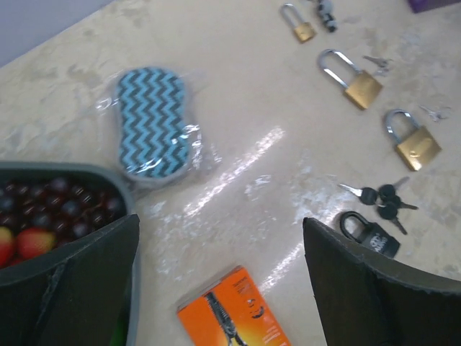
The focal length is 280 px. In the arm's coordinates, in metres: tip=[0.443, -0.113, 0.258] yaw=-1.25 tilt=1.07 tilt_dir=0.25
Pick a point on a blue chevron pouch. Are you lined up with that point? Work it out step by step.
Blue chevron pouch: pixel (154, 149)
Going straight down, the gripper lands at: (204, 233)
Error right in the picture ≈ -0.064 m
Error up in the picture ≈ 0.096 m
Picture right, in the arm's axes = (cos(yaw), sin(yaw)) = (cos(-1.25), sin(-1.25)) = (0.315, -0.949)
Picture up, in the arm's axes = (-sin(yaw), cos(yaw)) = (0.949, 0.315)
Move = error right × picture right + error up × picture up = -0.064 × (0.315, -0.949) + 0.096 × (0.949, 0.315) = (0.071, 0.091) m
Target = tip + move = (0.443, -0.113) + (0.071, 0.091) = (0.514, -0.022) m
Distance to move = √(0.071² + 0.091²) = 0.115 m
Lined up (within 0.02 m)? 0.115 ≥ 0.02, so no
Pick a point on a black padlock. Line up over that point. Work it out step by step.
Black padlock: pixel (373, 237)
Going straight down, the gripper lands at: (204, 233)
Error right in the picture ≈ 0.238 m
Error up in the picture ≈ -0.005 m
Picture right, in the arm's axes = (cos(yaw), sin(yaw)) = (cos(-1.25), sin(-1.25)) = (0.315, -0.949)
Picture up, in the arm's axes = (-sin(yaw), cos(yaw)) = (0.949, 0.315)
Move = error right × picture right + error up × picture up = 0.238 × (0.315, -0.949) + (-0.005) × (0.949, 0.315) = (0.070, -0.227) m
Target = tip + move = (0.443, -0.113) + (0.070, -0.227) = (0.513, -0.340) m
Distance to move = √(0.070² + (-0.227)²) = 0.238 m
Lined up before moving (within 0.02 m)? 0.238 ≥ 0.02, so no
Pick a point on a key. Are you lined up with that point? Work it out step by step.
Key: pixel (367, 194)
Going straight down, the gripper lands at: (204, 233)
Error right in the picture ≈ 0.248 m
Error up in the picture ≈ 0.059 m
Picture right, in the arm's axes = (cos(yaw), sin(yaw)) = (cos(-1.25), sin(-1.25)) = (0.315, -0.949)
Picture up, in the arm's axes = (-sin(yaw), cos(yaw)) = (0.949, 0.315)
Move = error right × picture right + error up × picture up = 0.248 × (0.315, -0.949) + 0.059 × (0.949, 0.315) = (0.134, -0.217) m
Target = tip + move = (0.443, -0.113) + (0.134, -0.217) = (0.577, -0.330) m
Distance to move = √(0.134² + (-0.217)²) = 0.255 m
Lined up (within 0.02 m)? 0.255 ≥ 0.02, so no
